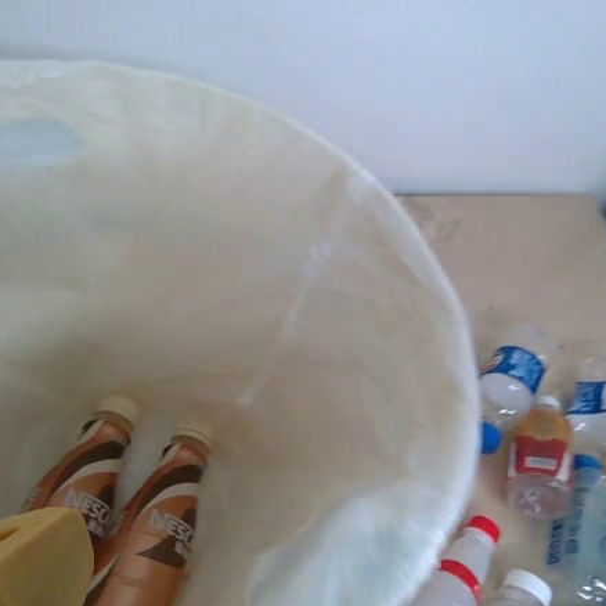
Operator: To slide the white cap at [523, 580] away from the brown bottle at [145, 552], which way should I push it, right or left, from the camera's view?
Options: left | right
Robot: right
Operator: Suppose another picture is butted against this photo's right edge. Is the brown bottle at [145, 552] nearer that shared border than the opposite edge?
Options: yes | no
Robot: no
Operator: Measuring sideways from the white cap at [523, 580], which edge of the frame, left or right, could a ruler reach in the shortest distance?
Options: left | right
Robot: right
